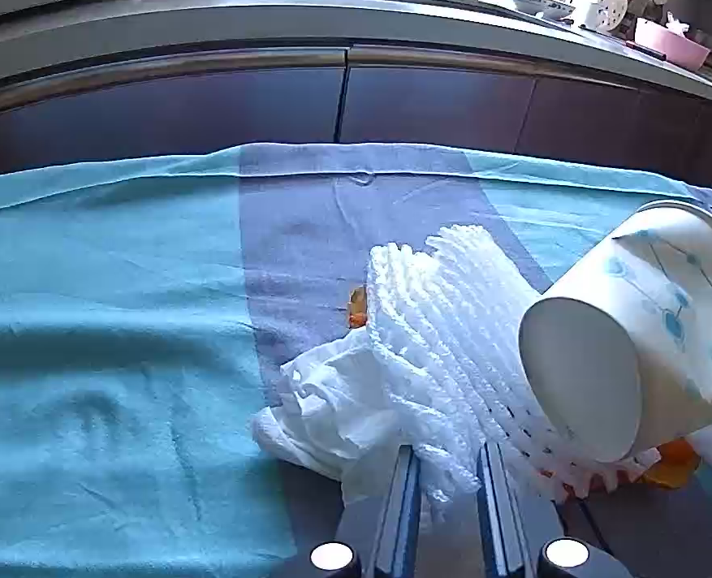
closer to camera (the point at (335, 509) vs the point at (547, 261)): point at (335, 509)
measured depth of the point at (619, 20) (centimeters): 128
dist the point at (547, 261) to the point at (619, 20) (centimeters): 149
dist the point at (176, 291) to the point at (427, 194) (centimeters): 18
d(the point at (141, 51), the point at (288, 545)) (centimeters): 51
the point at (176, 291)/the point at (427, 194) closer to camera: point at (176, 291)
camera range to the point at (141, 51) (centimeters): 46
